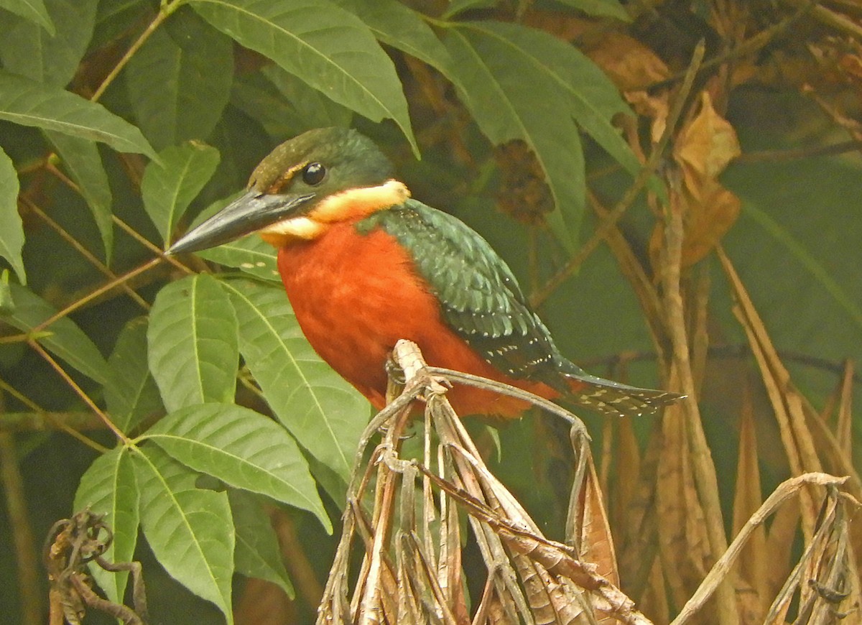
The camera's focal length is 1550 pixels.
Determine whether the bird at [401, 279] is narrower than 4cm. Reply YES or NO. NO
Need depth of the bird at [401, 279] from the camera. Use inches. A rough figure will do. 21in
